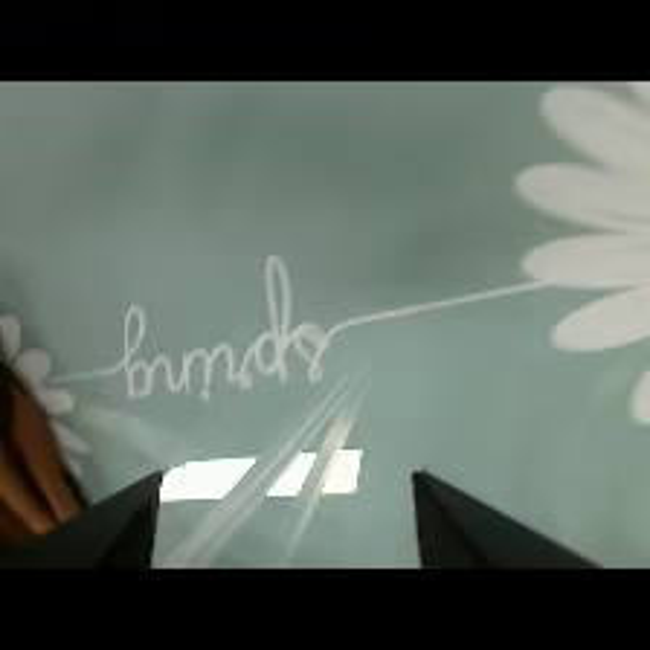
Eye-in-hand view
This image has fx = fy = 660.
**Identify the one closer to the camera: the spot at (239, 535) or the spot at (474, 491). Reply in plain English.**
The spot at (474, 491) is the nearer one.

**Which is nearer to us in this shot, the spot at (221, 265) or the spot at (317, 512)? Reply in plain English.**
The spot at (221, 265) is closest.

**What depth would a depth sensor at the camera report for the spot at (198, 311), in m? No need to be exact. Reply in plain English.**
Estimated at 0.25 metres.

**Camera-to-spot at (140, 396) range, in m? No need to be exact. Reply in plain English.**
Close to 0.28 metres.

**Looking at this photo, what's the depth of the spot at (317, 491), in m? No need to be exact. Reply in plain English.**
Estimated at 0.26 metres.

